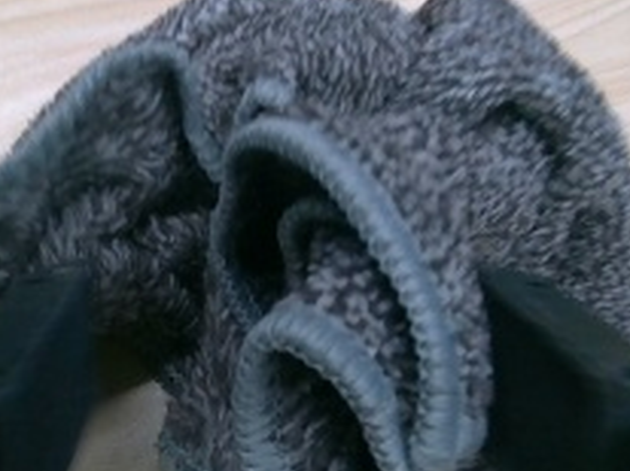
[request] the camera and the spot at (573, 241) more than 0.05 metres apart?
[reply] yes
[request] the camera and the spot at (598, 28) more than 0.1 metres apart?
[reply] yes
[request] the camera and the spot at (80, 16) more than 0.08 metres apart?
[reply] yes
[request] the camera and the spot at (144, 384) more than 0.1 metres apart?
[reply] yes
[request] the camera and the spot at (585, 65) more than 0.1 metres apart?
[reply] yes
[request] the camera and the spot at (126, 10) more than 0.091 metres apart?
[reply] yes
